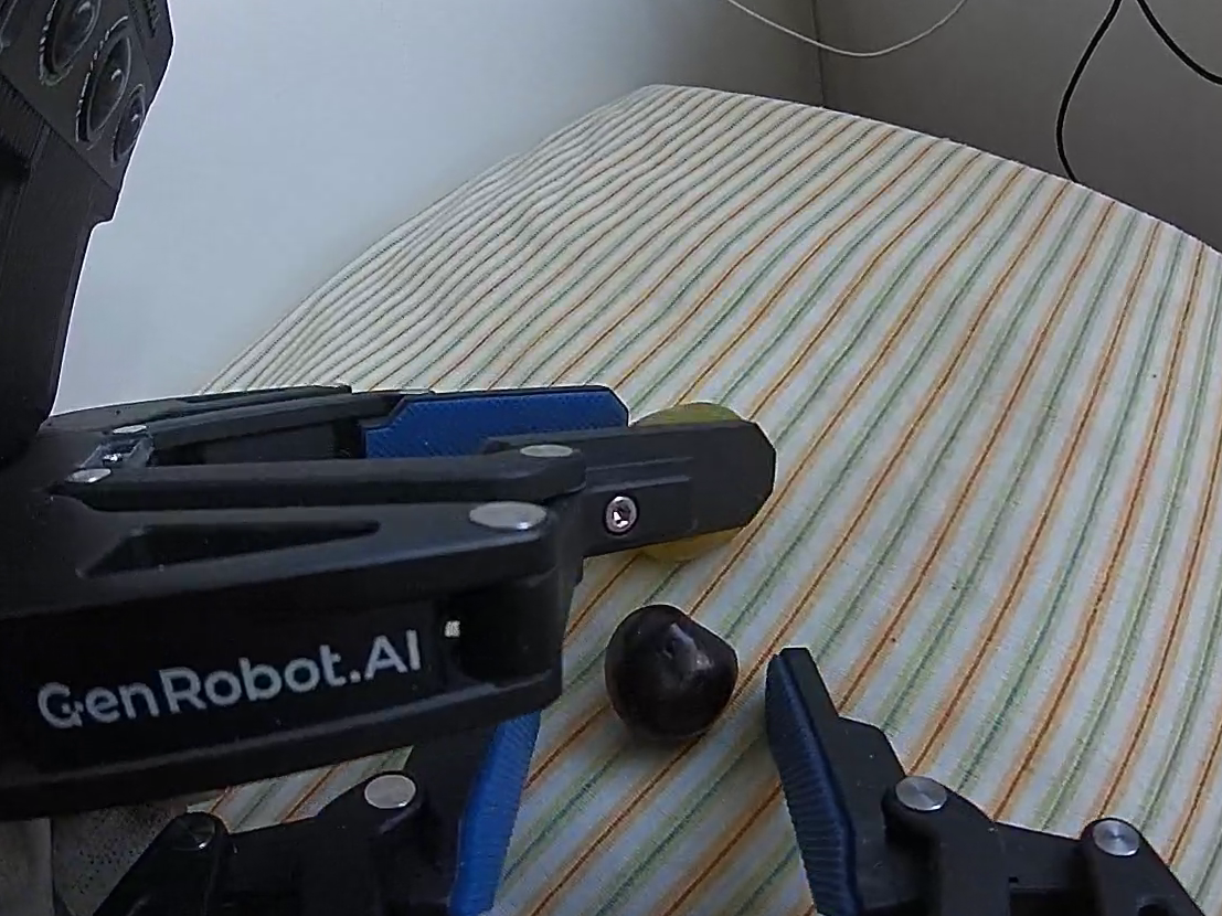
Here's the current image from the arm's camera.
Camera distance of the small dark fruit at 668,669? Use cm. 12 centimeters
